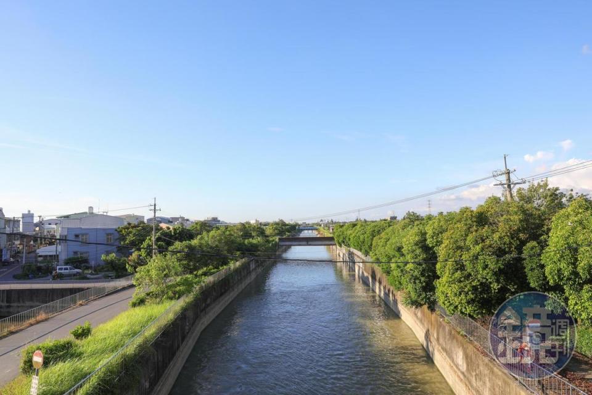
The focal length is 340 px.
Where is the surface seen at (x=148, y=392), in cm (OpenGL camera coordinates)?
(-642, -848, -1486)

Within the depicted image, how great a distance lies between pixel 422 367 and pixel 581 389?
9.84m

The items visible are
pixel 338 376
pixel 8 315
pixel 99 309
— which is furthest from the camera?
pixel 8 315

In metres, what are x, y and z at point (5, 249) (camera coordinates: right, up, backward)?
(-51.61, -9.16, -60.81)

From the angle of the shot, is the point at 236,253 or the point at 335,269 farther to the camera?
the point at 335,269

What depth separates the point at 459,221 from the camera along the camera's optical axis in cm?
1903

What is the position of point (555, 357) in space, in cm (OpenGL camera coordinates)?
(1092, -670, -1436)

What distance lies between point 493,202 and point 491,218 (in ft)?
10.8

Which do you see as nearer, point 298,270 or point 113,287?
point 113,287

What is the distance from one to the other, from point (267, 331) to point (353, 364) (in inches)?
345

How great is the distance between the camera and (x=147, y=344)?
1592 cm

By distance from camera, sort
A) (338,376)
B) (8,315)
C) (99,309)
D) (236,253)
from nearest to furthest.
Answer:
(338,376)
(99,309)
(8,315)
(236,253)

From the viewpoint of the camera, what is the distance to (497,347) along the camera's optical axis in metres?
15.3

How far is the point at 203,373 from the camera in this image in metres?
20.1

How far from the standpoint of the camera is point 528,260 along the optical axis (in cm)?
1493

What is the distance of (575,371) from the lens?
13305 millimetres

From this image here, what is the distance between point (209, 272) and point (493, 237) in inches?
1165

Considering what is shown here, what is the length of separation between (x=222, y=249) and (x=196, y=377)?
25.7 meters

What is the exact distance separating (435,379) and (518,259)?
329 inches

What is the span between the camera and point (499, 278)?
51.3ft

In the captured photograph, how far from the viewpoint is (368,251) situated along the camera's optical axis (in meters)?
50.7

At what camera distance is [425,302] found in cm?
2234

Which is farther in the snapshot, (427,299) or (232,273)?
(232,273)
